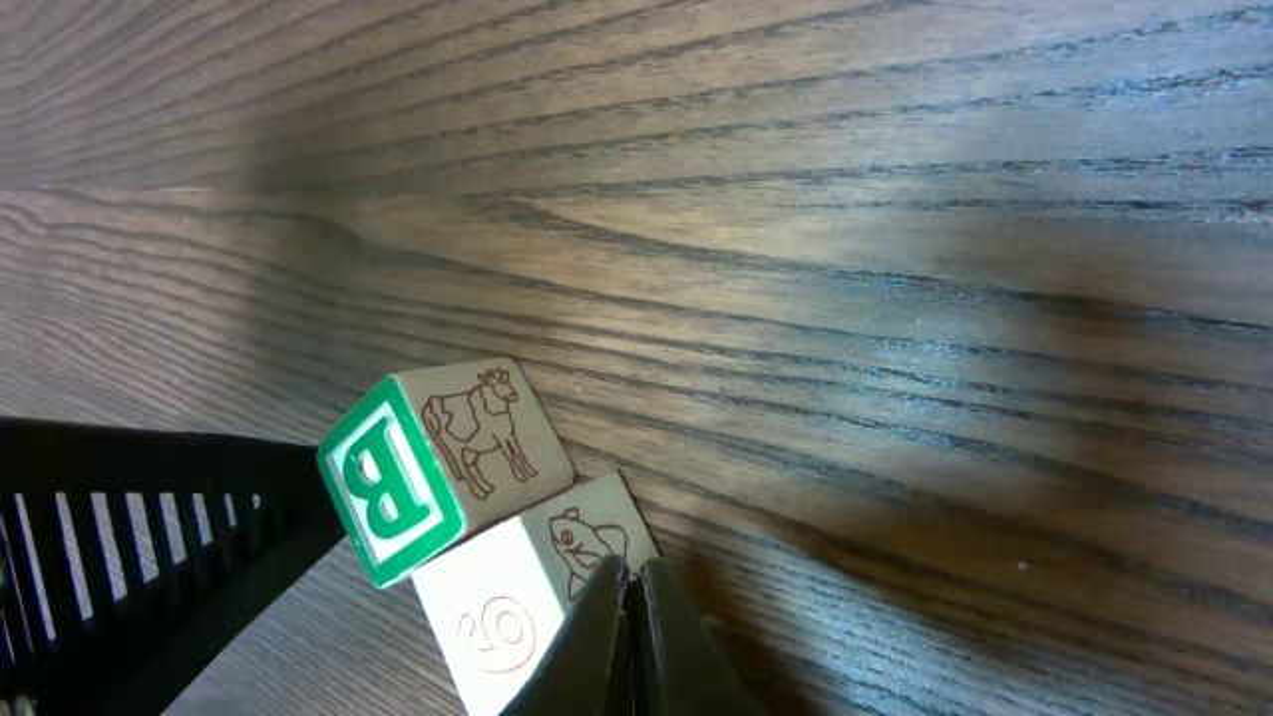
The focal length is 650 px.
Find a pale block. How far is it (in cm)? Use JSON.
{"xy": [498, 589], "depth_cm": 10.0}
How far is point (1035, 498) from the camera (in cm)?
8.7
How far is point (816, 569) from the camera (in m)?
0.10
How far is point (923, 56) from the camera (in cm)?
8.9
